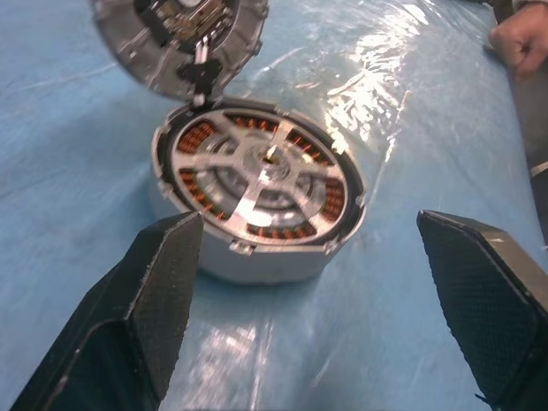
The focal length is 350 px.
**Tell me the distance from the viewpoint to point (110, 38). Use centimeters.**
12.0 cm

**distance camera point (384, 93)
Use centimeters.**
31.0 cm

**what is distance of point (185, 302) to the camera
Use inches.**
3.5 in

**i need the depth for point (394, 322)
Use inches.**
6.1 in

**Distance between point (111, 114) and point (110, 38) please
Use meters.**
0.071 m

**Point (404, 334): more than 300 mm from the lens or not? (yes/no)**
No

